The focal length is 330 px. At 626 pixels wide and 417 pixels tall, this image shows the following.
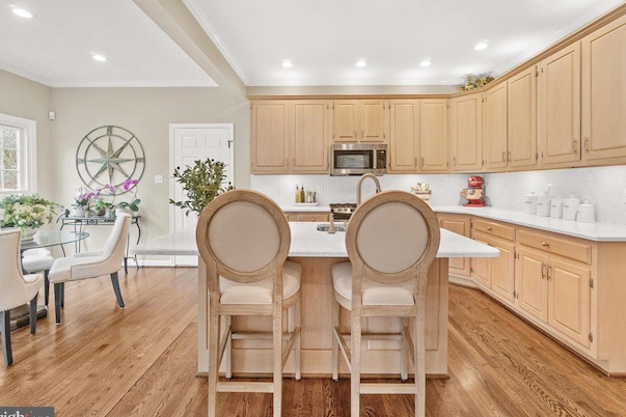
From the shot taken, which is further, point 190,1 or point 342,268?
point 190,1

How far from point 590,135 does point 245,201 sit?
107 inches

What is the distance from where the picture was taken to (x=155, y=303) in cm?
345

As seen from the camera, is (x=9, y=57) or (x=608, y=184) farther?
(x=9, y=57)

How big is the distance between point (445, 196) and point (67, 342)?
4.67 metres

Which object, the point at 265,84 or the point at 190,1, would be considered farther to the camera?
the point at 265,84

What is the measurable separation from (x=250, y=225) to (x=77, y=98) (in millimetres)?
5034

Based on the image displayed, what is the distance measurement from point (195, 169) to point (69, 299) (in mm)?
2751

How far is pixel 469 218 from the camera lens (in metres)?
3.89

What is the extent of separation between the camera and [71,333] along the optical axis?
8.91 feet

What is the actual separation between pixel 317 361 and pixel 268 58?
346 cm

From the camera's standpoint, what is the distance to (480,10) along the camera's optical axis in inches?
118

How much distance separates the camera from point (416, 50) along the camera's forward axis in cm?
383

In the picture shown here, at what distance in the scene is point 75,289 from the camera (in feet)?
12.7

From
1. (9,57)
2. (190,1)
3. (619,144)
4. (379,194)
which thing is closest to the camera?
(379,194)

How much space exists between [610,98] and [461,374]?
7.23 feet

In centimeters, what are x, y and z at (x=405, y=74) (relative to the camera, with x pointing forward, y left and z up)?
(459, -128, 185)

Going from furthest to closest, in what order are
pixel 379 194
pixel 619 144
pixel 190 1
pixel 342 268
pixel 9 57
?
1. pixel 9 57
2. pixel 190 1
3. pixel 619 144
4. pixel 342 268
5. pixel 379 194

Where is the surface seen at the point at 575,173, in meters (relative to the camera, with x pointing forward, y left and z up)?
(3.14, -2.49, 0.33)

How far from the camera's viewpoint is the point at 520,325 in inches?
115

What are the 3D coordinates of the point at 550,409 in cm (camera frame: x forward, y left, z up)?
(177, -127, -107)

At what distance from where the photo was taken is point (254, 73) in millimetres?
4577

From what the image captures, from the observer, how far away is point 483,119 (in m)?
4.19
